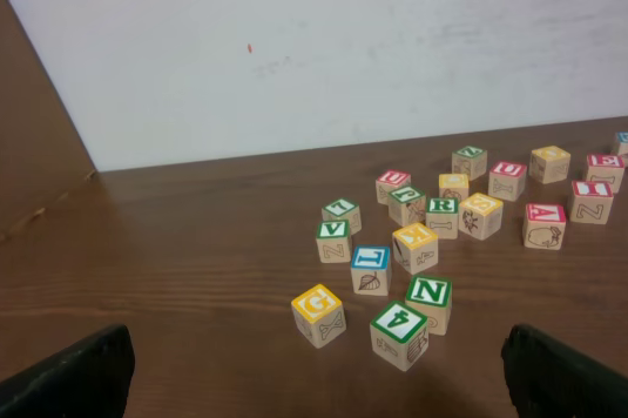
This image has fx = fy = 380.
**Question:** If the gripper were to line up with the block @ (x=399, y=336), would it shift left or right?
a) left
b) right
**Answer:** b

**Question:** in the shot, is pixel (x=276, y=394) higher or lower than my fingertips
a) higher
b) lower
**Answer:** b

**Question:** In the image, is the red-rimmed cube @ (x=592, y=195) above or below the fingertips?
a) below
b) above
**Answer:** b

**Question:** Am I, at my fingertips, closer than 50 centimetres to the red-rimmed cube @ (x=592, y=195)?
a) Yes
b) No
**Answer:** a

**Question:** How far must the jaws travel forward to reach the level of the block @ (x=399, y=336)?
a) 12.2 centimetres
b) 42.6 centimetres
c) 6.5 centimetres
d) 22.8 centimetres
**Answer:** a

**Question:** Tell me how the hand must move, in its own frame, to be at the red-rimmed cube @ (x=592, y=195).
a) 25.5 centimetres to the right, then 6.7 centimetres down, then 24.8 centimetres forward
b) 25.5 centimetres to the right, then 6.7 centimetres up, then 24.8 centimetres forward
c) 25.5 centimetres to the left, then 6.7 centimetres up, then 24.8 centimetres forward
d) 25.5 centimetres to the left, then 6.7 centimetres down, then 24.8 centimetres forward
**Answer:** a

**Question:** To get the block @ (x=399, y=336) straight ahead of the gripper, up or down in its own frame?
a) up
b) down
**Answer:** b

